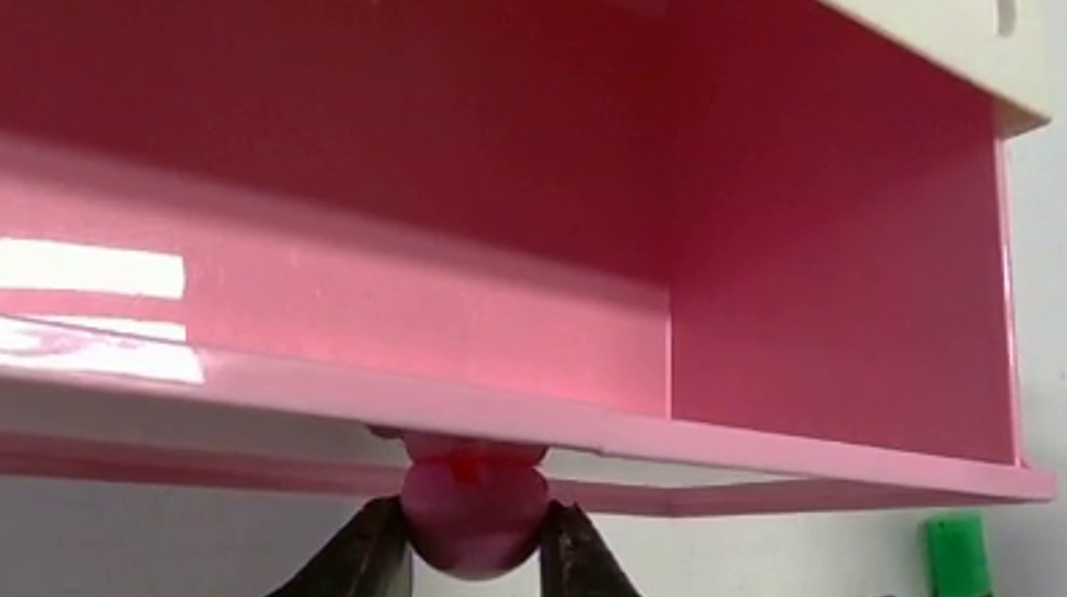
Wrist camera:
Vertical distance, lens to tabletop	23 centimetres
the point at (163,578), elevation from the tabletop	0 centimetres
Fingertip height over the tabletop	11 centimetres
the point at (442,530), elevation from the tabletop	12 centimetres
